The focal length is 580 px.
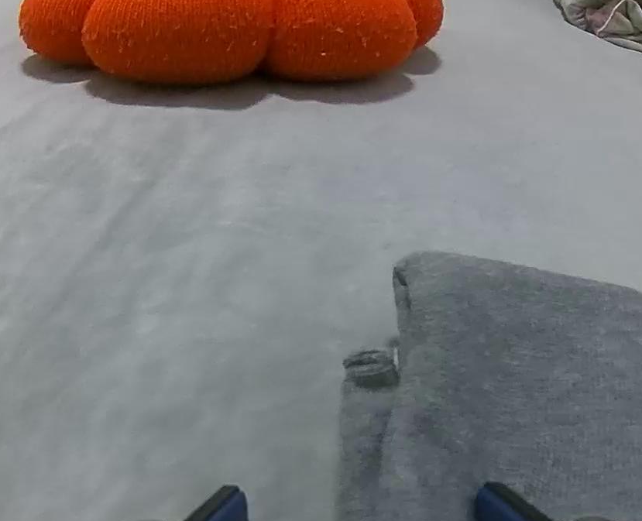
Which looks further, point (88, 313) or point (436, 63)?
point (436, 63)

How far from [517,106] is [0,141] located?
40.4 cm

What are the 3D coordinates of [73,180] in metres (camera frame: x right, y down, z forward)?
(-0.138, -0.049, 0.302)

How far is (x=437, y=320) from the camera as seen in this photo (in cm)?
18.3

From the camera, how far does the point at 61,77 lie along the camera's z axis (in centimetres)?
42.8

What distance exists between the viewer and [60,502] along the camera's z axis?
0.15 metres

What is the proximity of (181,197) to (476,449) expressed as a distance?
0.667 feet

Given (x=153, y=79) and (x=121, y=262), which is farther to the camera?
(x=153, y=79)

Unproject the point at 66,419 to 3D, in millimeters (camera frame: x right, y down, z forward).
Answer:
(-89, 51, 180)

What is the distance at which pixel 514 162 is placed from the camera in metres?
0.38

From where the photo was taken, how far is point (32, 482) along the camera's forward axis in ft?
0.52

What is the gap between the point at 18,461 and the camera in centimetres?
16.4

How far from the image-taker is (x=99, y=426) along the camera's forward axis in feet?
0.59

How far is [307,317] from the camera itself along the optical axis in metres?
0.23

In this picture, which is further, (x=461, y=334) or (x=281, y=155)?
(x=281, y=155)

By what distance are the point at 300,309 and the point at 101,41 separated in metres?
0.27

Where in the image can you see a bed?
[121, 294]

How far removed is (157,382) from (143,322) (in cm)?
3.2
